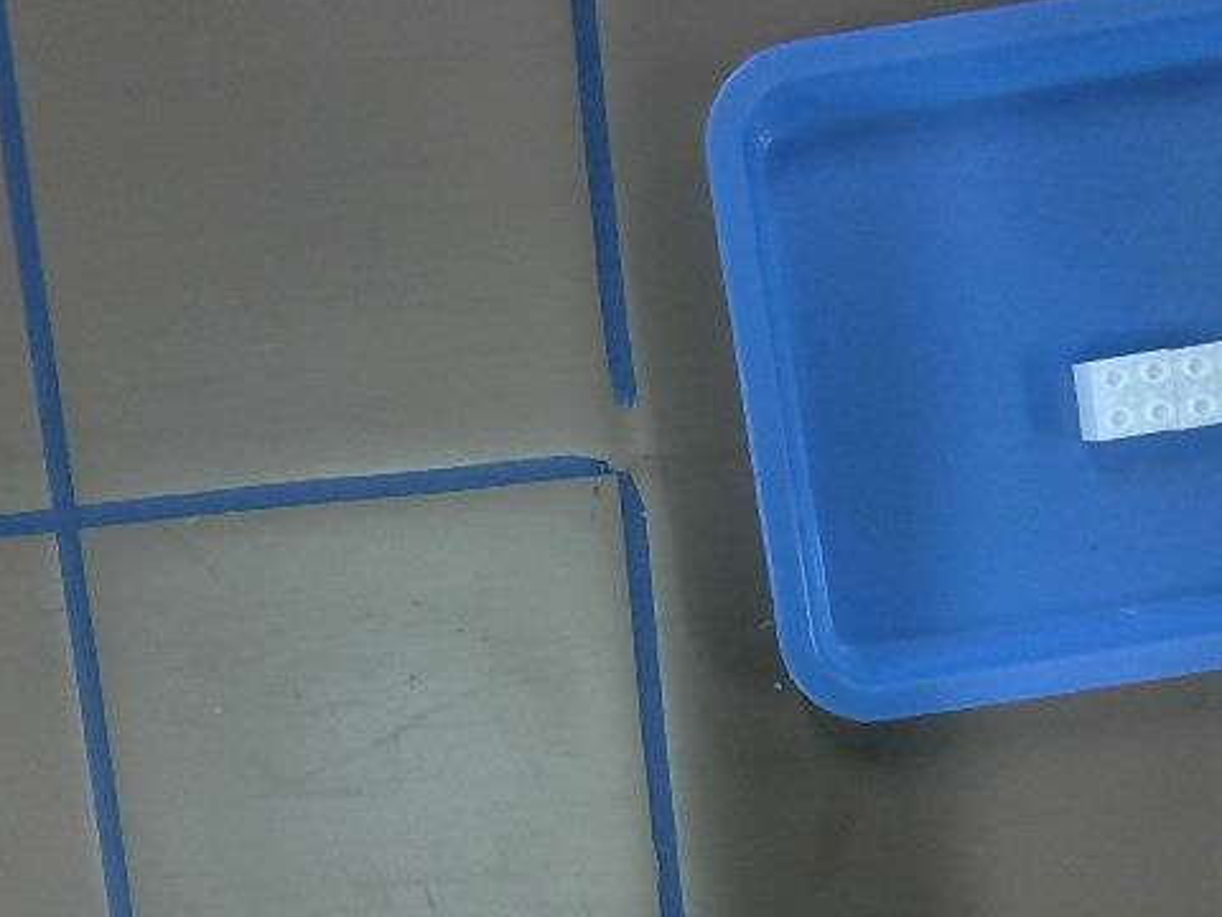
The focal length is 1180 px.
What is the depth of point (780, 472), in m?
0.467
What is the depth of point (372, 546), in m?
0.506
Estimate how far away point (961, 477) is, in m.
0.497
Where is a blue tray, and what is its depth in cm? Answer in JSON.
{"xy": [973, 205], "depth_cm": 48.6}
